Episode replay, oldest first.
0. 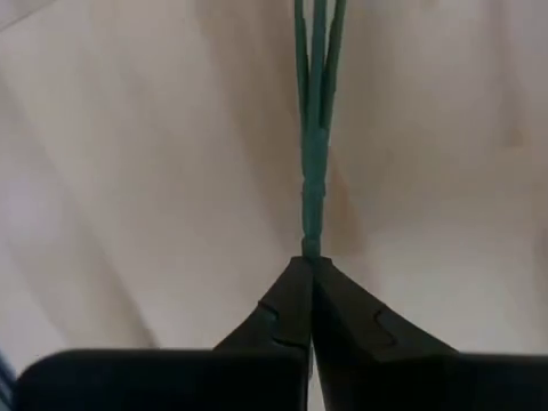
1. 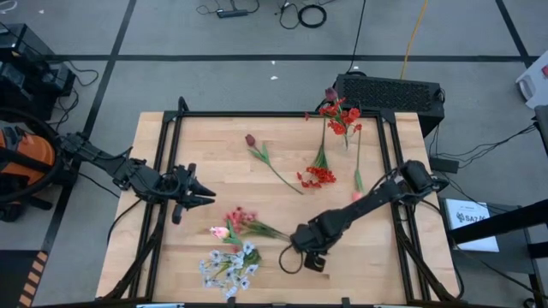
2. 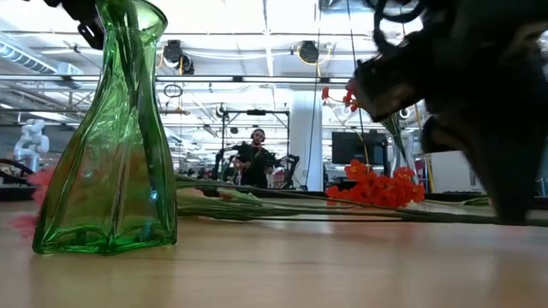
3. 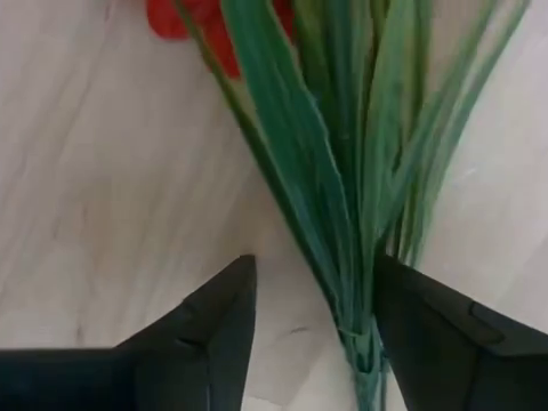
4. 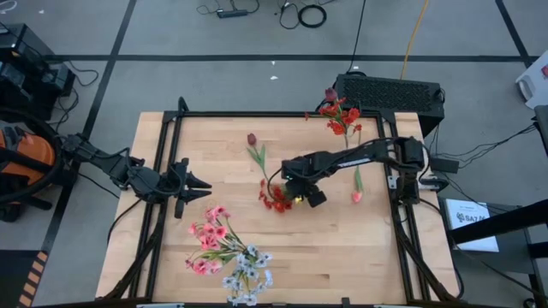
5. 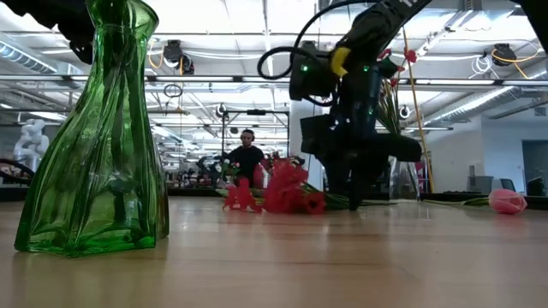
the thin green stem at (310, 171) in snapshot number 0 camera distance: 115 mm.
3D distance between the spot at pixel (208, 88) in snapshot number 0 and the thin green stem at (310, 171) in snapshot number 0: 39 mm.
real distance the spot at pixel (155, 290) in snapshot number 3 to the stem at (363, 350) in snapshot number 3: 66 mm.
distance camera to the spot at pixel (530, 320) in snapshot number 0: 122 mm.
